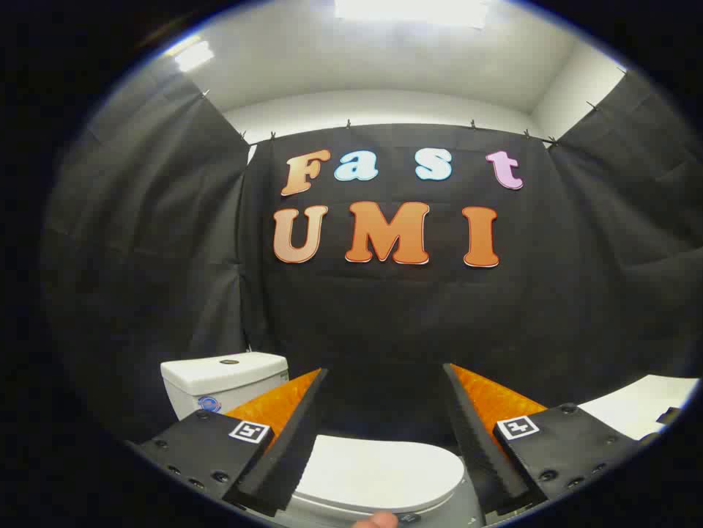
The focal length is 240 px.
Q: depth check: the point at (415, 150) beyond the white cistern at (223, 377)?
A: yes
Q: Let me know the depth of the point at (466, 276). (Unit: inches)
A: Approximately 40.5 inches.
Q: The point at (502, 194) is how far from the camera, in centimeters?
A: About 104.9 centimeters.
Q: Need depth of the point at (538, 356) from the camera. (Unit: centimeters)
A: 81.5 centimeters from the camera.
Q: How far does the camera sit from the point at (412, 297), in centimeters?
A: The depth is 109.4 centimeters.
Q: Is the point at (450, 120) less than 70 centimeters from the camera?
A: no
